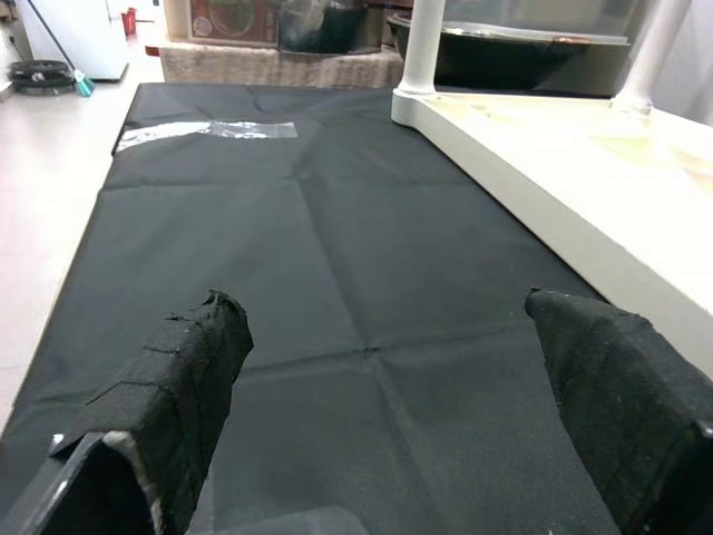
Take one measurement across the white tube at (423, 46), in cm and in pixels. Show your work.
Physical span ≈ 3.3 cm
Edges: (408, 44), (437, 48)
Apparent span = √((437 − 408)² + (48 − 44)²) = 29 px
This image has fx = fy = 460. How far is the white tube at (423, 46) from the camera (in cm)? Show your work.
Depth = focal length × physical span / apparent span = 460 × 3.3 / 29 = 52.3 cm
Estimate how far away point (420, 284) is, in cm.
25.2
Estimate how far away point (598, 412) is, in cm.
7.7
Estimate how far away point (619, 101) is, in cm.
60.3
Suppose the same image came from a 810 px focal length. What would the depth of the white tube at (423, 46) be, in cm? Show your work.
Depth = focal length × physical span / apparent span = 810 × 3.3 / 29 = 92.2 cm
